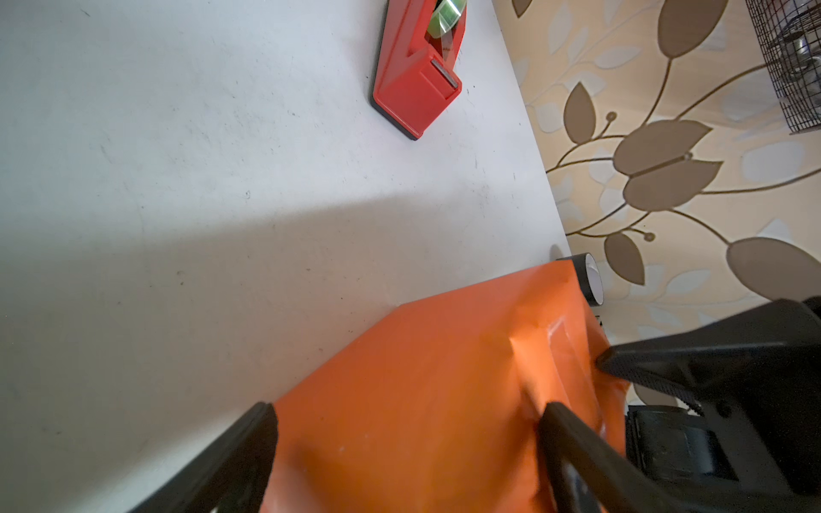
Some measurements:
Question: would 10 inches of forward travel leave the gripper short of the red tape dispenser
A) Yes
B) No
Answer: B)

Question: How much left-right adjustment before the fingers are lined up with the red tape dispenser in inches?
Answer: right by 0.4 inches

